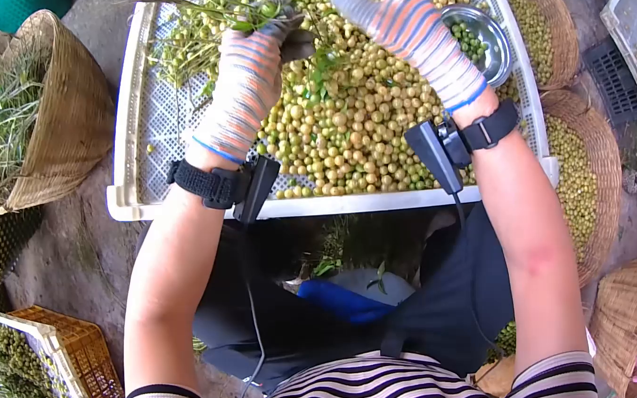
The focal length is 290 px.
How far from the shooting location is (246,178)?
10.53 inches

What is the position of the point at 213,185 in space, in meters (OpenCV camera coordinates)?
(-0.086, -0.011, 0.228)

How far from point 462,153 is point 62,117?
0.77 m

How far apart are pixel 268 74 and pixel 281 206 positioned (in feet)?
0.78

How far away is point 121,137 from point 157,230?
0.34 meters

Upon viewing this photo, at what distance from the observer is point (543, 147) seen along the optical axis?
0.43 m

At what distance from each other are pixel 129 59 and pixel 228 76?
1.398 ft

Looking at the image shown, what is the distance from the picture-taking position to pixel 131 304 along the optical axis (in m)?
0.22

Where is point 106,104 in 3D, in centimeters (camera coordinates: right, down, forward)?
(-62.7, -27.1, 65.9)

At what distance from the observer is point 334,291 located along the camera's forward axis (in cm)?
55.2

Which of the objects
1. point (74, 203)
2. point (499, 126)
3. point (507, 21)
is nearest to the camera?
point (499, 126)

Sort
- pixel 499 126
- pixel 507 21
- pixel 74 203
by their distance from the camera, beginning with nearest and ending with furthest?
1. pixel 499 126
2. pixel 507 21
3. pixel 74 203

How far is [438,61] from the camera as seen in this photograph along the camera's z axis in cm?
19.5

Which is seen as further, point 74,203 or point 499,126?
point 74,203

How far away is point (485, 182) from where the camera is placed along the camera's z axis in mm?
240

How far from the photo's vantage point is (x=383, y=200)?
425 millimetres

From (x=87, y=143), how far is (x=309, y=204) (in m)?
0.65

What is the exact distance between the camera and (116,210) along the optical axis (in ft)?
1.35

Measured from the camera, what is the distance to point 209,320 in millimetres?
352

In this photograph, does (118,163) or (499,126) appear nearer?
(499,126)

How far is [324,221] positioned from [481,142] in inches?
21.66

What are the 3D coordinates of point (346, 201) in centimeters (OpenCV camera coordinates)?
(4.1, 0.4, 42.9)

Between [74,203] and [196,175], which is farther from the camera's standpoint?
[74,203]
